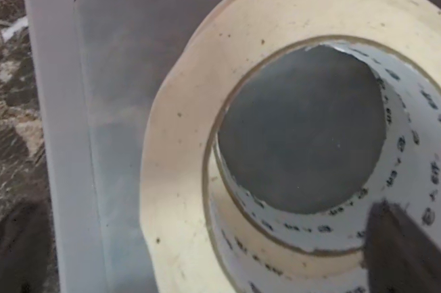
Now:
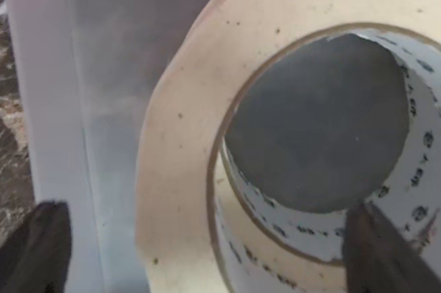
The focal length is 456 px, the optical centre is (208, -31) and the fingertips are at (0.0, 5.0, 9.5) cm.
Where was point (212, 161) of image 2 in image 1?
[207, 157]
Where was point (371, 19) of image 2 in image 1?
[342, 32]
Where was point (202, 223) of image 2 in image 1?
[198, 208]
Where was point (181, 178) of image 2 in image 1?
[179, 169]
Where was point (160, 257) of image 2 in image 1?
[162, 237]
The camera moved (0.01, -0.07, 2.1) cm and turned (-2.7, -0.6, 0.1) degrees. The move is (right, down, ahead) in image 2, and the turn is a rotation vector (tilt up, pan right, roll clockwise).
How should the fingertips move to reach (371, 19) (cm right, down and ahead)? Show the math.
Same point in image 1: (342, 32)
Lens distortion: small
Corrected for the turn = (342, 32) rotated by (2.7, 0.6, -0.1) degrees = (347, 10)
Parallax in x = 347 - 371 = -24 px
Pixels from centre = 347 - 208 = 139 px
Depth = (focal length · move right - pixels from centre · move ahead) / parallax = (456 · 0.01 - 139 · 2.1) / (-24) = (4.56 - 291.9) / (-24) = -287.34 / (-24) = 12.0 cm
Right of the camera = (x - centre x) · depth / focal length = (371 - 208) · 12.0 / 456 = 4.3 cm
Down from the camera = (y - centre y) · depth / focal length = (19 - (-31)) · 12.0 / 456 = 1.3 cm
Offset = (right, down, depth) - fingertips = (4.3, 1.3, 12.0) - (0.0, 5.0, 9.5) = (4.3, -3.7, 2.5) cm
Between the fingers? no
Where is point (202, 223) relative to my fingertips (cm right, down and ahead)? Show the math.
Same point in image 1: (198, 208)
Lens distortion: small
Corrected for the turn = (198, 208) rotated by (2.7, 0.6, -0.1) degrees = (203, 181)
Parallax in y = 181 - 223 = -42 px
Pixels from centre = 181 - (-31) = 212 px
Depth = (focal length · move down - pixels from centre · move ahead) / parallax = (456 · (-0.07) - 212 · 2.1) / (-42) = (-31.92 - 445.2) / (-42) = -477.12 / (-42) = 11.4 cm
Right of the camera ≈ -0.1 cm
Down from the camera ≈ 6.0 cm
Offset = (right, down, depth) - fingertips = (-0.1, 6.0, 11.4) - (0.0, 5.0, 9.5) = (-0.1, 1.0, 1.9) cm
Between the fingers? maybe
